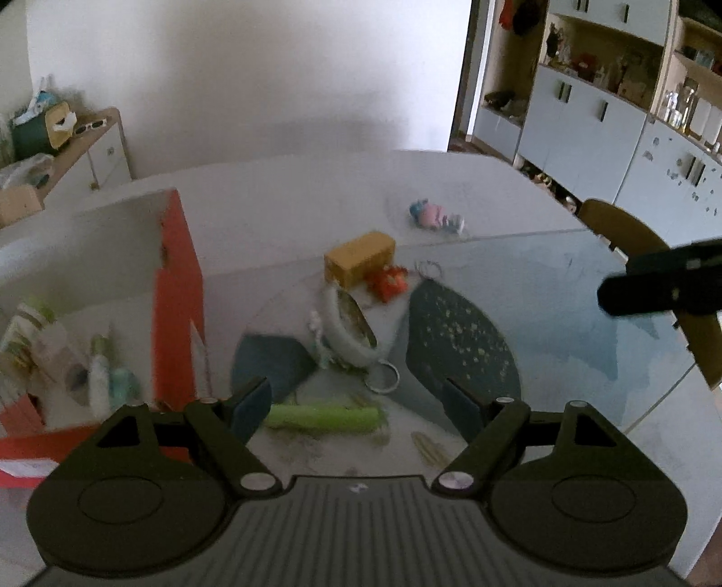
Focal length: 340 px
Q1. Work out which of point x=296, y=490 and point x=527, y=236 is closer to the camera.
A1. point x=296, y=490

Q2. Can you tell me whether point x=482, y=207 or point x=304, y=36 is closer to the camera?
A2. point x=482, y=207

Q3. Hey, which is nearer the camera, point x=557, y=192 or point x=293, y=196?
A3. point x=293, y=196

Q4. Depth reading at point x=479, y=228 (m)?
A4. 0.426 meters

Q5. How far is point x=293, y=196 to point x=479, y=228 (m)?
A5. 0.258 meters

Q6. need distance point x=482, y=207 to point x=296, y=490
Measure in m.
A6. 0.491 meters

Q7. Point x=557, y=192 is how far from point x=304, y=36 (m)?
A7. 2.090 meters

